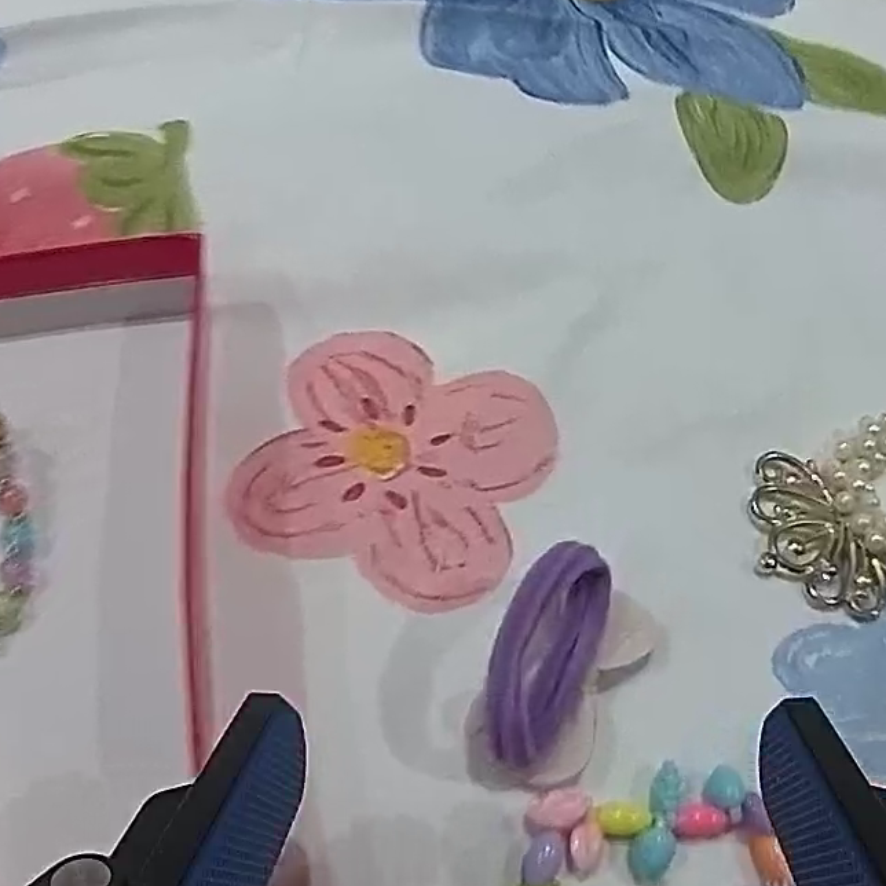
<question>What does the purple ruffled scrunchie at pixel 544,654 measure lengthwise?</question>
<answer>around 49 mm</answer>
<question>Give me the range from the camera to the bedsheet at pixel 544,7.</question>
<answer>Roughly 324 mm.</answer>
